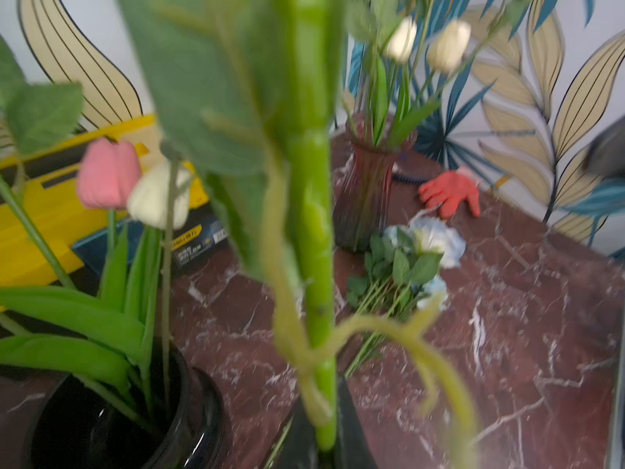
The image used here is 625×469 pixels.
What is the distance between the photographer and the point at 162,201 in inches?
6.56

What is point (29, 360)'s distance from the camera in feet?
0.434

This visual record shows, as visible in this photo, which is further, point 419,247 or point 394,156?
point 419,247

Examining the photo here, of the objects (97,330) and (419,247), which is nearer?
(97,330)

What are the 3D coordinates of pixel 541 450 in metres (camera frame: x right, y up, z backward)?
(0.293, -0.257, -0.321)

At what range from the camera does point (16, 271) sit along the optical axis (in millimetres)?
263

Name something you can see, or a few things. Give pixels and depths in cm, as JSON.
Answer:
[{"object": "ribbed red vase", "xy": [364, 195], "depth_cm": 41.2}]

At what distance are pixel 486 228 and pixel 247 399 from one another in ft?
1.836

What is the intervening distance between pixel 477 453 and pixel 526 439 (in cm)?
7.3

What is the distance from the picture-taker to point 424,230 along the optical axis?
1.337 feet

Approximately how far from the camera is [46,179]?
12.38 inches

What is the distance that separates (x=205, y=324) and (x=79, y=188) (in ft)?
0.899

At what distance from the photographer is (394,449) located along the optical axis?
1.037 ft

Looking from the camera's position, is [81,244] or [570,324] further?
[570,324]

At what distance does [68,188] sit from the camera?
309mm

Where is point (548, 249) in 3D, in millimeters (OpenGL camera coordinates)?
(504, -29, -536)

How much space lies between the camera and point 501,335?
0.412 meters

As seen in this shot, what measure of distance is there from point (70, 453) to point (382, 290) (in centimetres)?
38.1
